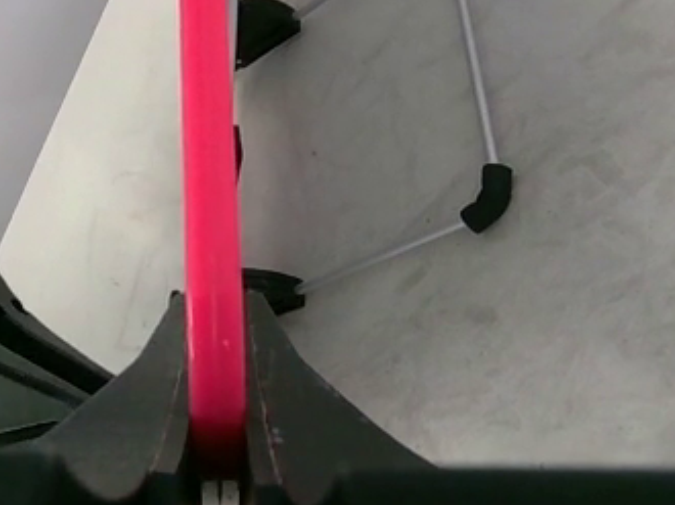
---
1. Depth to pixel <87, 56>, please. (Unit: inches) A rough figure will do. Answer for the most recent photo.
Around 24 in
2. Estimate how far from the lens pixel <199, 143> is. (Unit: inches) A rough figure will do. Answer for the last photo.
Around 4 in
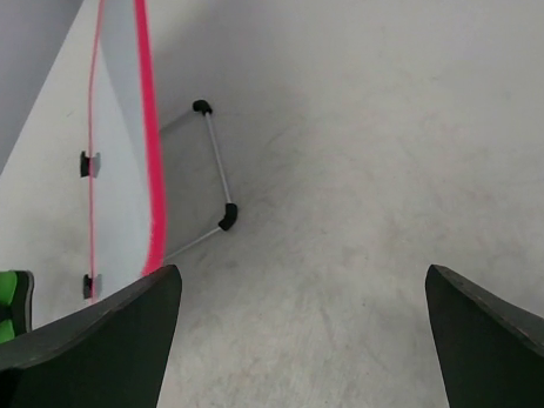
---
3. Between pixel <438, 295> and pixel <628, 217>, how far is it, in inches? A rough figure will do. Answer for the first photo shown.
Around 3 in
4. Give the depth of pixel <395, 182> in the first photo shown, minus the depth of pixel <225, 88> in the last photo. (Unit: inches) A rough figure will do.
-6 in
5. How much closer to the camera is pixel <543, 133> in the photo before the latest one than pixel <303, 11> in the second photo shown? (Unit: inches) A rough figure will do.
7 in
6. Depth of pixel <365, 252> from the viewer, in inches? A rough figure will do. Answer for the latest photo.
Around 14 in
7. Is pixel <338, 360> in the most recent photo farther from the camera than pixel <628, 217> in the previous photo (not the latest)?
Yes
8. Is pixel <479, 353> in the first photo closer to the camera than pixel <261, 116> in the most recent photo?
Yes
